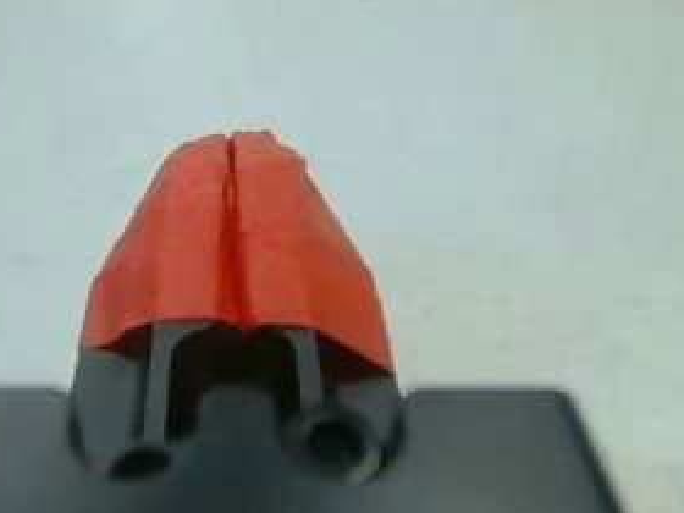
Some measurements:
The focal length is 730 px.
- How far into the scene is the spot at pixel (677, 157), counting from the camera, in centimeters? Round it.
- 19 centimeters.
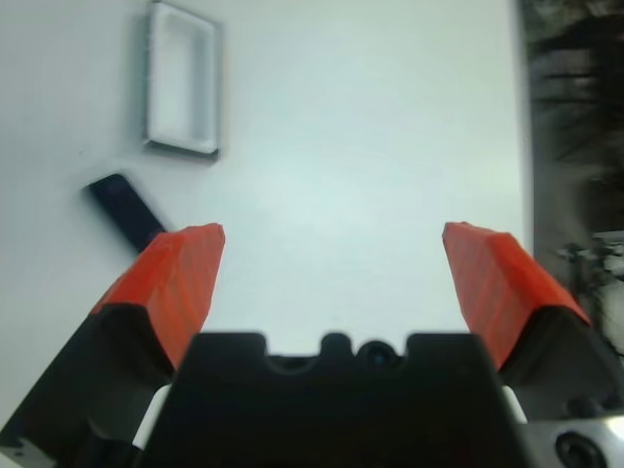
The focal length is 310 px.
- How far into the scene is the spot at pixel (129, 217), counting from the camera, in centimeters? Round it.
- 21 centimeters.
